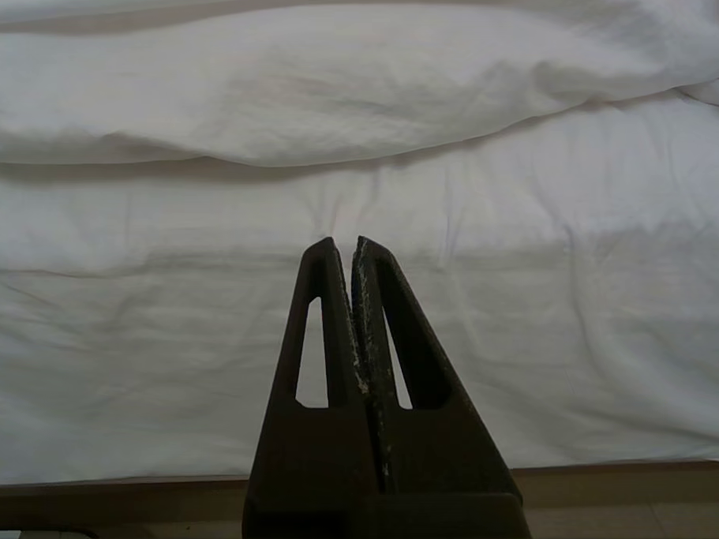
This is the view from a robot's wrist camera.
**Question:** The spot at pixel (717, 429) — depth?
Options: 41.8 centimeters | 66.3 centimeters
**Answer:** 41.8 centimeters

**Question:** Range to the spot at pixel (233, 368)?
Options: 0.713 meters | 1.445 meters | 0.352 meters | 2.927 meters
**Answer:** 0.352 meters

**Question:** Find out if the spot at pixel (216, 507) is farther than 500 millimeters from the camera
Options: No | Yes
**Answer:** Yes

